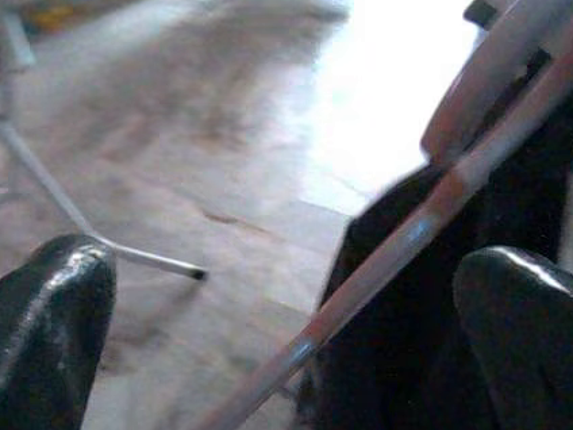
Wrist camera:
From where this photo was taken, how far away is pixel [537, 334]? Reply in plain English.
The estimated depth of pixel [537, 334] from the camera is 81 millimetres.
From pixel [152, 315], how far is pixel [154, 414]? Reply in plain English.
Going straight from pixel [152, 315] to pixel [154, 414] covers 195 millimetres.
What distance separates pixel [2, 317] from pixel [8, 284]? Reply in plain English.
The segment joining pixel [2, 317] and pixel [8, 284] has a length of 10 millimetres.
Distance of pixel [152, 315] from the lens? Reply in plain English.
From where the picture was taken, pixel [152, 315] is about 1003 millimetres away.
